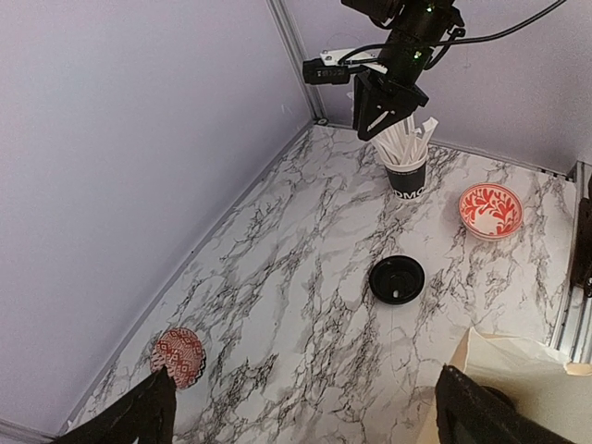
Input: how far up or down should you move the gripper, in its own frame, to line up on the tan paper bag at (549, 388)?
Output: 4.6 inches down
Input: Give the horizontal offset in the image from the fingertips to the tan paper bag at (549, 388).
Output: 8.5 inches right
Input: In image terms, is the black lid at (398, 277) left of the end effector? (yes/no)
Output: no
Input: Along the tool's pointing axis, how far past the tip is the tan paper bag at (549, 388)?
Output: 2.0 inches
Input: Going 19 inches along the direction the fingers point: short of the black lid at (398, 277) still? (yes/no)
Output: no
